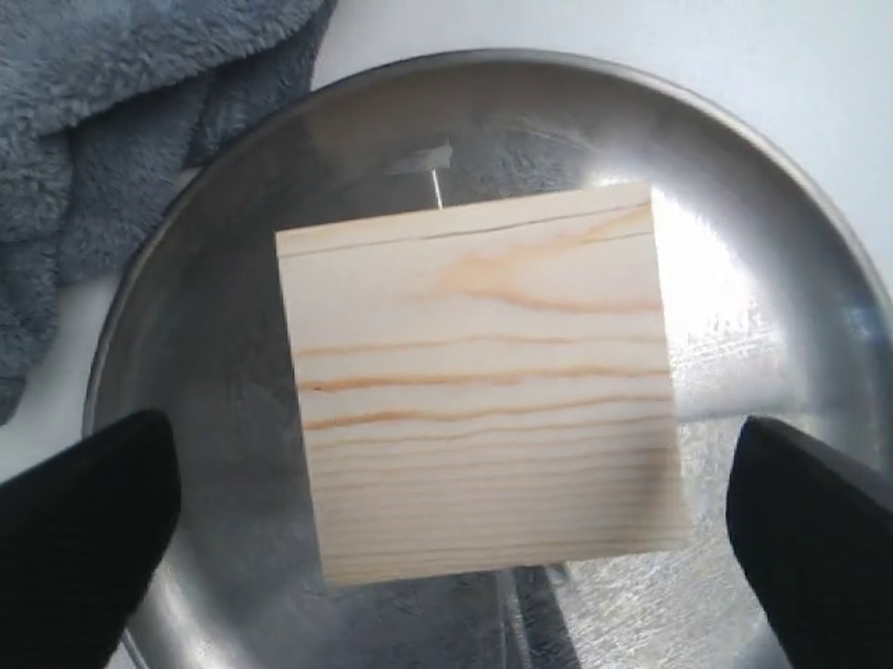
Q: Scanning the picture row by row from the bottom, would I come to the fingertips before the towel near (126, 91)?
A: Yes.
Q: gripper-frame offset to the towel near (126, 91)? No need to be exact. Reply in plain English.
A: Move 8 centimetres left, 6 centimetres up and 7 centimetres forward.
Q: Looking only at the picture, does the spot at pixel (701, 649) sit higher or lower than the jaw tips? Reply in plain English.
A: In the picture, the spot at pixel (701, 649) appears lower than the jaw tips.
